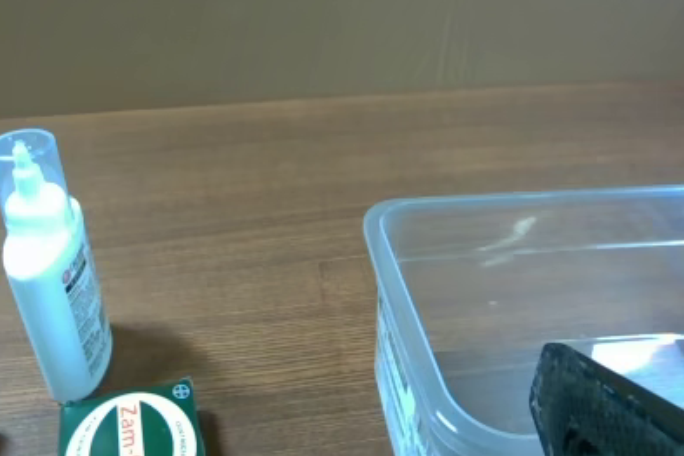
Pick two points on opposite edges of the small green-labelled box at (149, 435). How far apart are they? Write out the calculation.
Physical size ≈ 5.9 cm
Edge pixels: (59, 452), (198, 426)
Apparent size = sqrt((198 - 59)^2 + (452 - 426)^2) = 141 px
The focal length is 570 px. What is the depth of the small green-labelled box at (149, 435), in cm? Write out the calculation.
Distance = focal length * physical size / apparent size = 570 * 5.9 / 141 = 23.9 cm
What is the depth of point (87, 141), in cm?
55.4
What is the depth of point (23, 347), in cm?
32.6
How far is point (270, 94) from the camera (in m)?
0.620
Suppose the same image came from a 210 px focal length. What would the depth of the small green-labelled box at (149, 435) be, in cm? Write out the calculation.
Distance = focal length * physical size / apparent size = 210 * 5.9 / 141 = 8.8 cm
